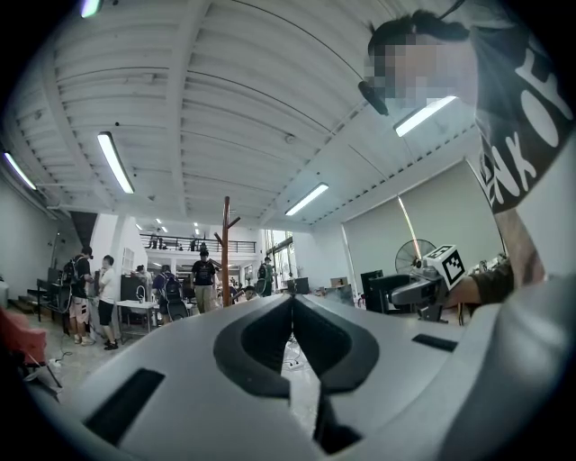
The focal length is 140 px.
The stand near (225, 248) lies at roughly 0.68 metres from the camera.
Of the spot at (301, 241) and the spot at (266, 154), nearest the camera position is the spot at (266, 154).
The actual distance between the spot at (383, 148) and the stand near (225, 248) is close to 2.69 metres.
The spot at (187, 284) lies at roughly 4.88 metres from the camera.
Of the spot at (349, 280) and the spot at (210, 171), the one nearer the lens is the spot at (210, 171).
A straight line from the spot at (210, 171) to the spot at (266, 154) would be 0.98 metres long.
